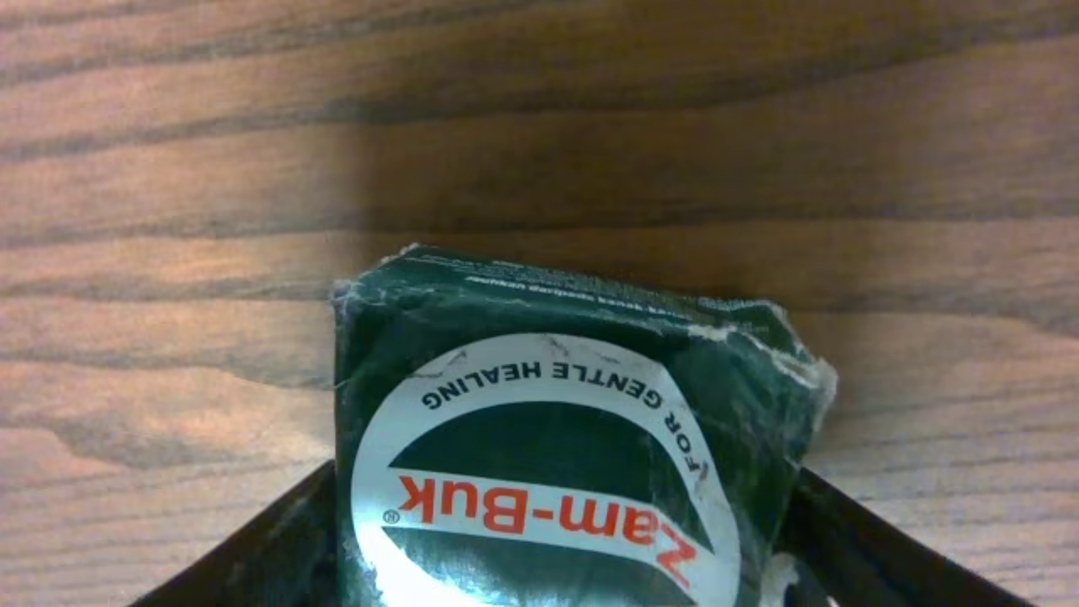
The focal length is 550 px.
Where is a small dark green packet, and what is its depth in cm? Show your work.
Pixel: (579, 412)
Opposite edges: (336, 426), (818, 426)
Span in pixels = 818 - 336 = 482 px
Actual span ≈ 6.3 cm
Depth = focal length · actual span / span in pixels = 550 · 6.3 / 482 = 7.2 cm
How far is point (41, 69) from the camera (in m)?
0.09
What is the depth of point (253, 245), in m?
0.10
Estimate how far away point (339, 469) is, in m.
0.07
